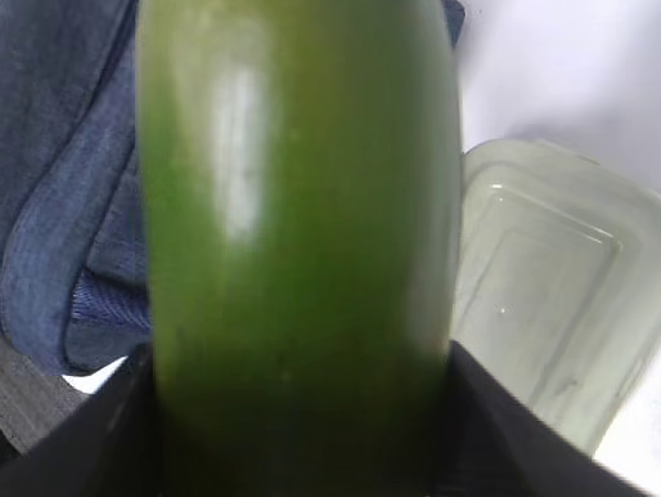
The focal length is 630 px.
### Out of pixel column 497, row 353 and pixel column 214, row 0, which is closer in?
pixel column 214, row 0

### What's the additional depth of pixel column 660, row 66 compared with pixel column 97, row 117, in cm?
5 cm

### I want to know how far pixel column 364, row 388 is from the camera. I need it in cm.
8 cm

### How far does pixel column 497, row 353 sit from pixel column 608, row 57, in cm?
16 cm

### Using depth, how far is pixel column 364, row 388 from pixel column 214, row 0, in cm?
5 cm

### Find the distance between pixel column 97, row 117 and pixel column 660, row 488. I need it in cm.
30 cm

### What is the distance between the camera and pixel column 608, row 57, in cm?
32 cm

